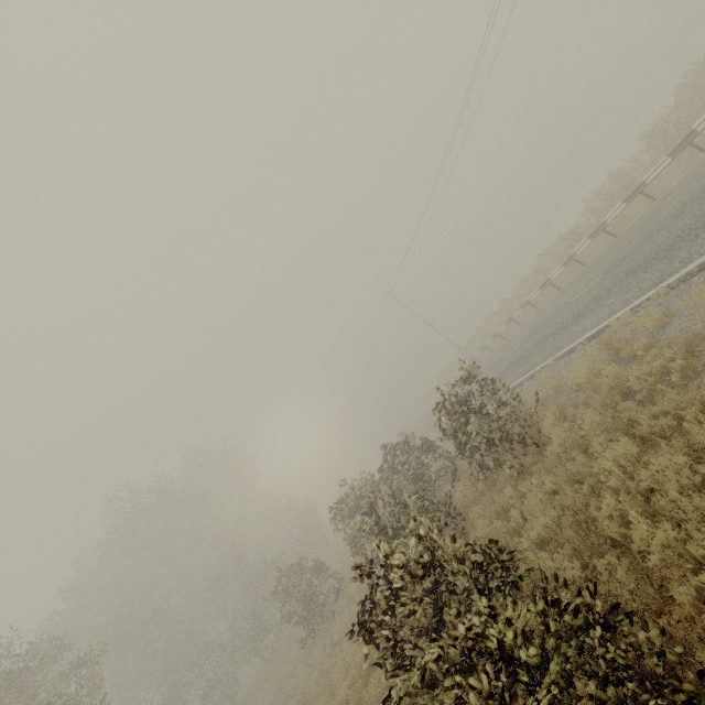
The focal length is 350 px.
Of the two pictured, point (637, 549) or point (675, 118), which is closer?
point (637, 549)

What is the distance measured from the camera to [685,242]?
8.73 metres

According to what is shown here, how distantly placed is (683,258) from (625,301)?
5.69 ft

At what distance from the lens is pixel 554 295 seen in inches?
750

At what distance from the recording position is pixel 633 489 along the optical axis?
17.9 ft

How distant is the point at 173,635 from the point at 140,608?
13.7 feet

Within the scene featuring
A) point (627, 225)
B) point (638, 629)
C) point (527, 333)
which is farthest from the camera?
point (527, 333)

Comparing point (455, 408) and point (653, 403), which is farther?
point (455, 408)

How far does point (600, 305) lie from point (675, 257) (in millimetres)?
2719

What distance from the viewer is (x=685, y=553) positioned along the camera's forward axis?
405 centimetres

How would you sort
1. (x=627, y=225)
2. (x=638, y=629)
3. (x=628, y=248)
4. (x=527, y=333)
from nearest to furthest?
(x=638, y=629) < (x=628, y=248) < (x=627, y=225) < (x=527, y=333)

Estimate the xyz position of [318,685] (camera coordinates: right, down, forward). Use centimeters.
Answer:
(-115, 1140, 1206)

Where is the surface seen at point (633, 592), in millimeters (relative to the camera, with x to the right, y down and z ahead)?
(3465, 2950, 4340)

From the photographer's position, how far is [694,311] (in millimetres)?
7023

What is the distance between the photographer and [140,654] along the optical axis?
21.4 meters

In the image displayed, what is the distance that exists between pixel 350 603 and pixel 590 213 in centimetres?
2396

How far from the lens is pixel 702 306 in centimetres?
647

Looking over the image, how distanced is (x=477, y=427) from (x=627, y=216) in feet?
48.1

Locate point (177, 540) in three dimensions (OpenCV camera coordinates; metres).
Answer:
(-12.91, 13.89, 26.06)

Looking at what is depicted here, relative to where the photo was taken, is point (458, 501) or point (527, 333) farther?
point (527, 333)
